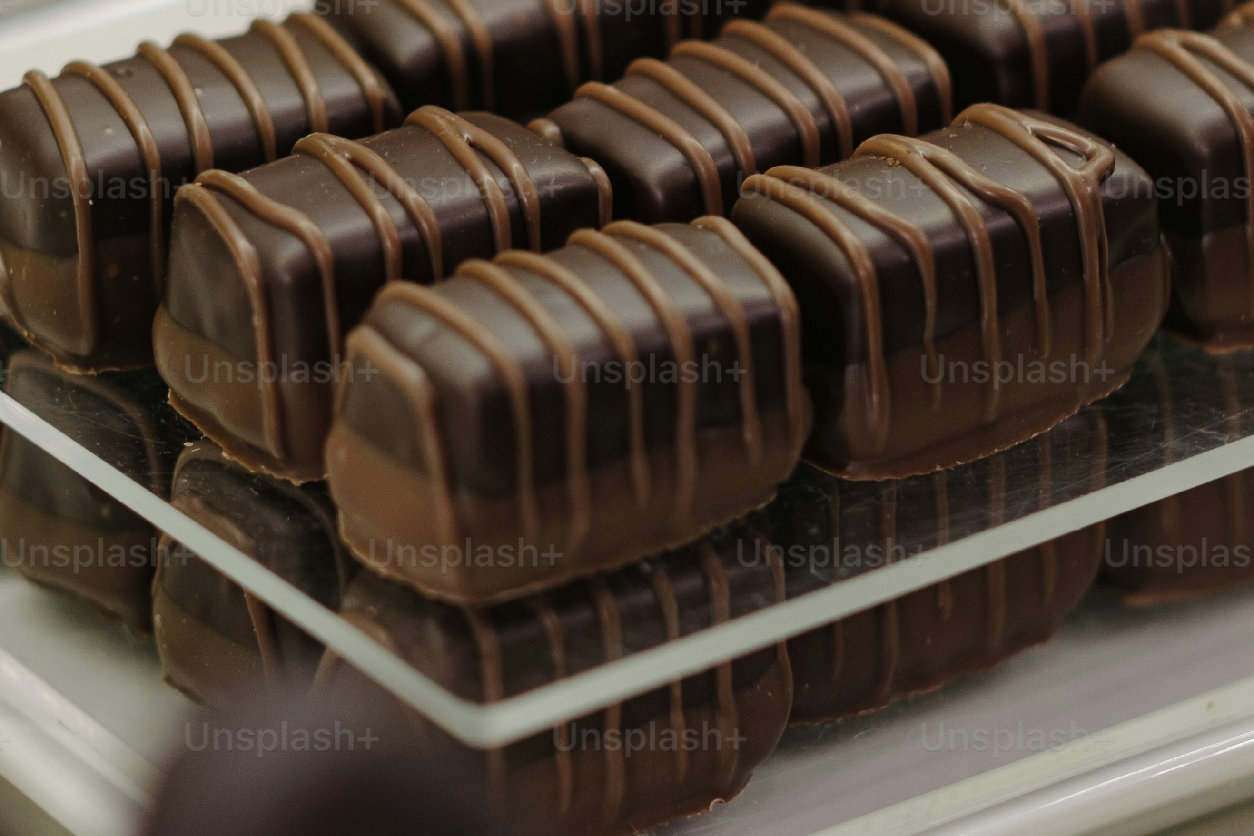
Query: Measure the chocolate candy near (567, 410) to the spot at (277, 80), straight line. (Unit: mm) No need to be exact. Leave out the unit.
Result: 44
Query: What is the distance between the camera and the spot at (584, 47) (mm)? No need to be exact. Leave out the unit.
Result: 421
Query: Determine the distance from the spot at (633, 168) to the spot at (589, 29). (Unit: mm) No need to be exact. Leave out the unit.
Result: 22
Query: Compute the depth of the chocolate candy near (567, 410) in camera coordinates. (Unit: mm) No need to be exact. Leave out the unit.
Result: 377
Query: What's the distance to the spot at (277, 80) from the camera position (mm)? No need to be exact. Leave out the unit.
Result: 409
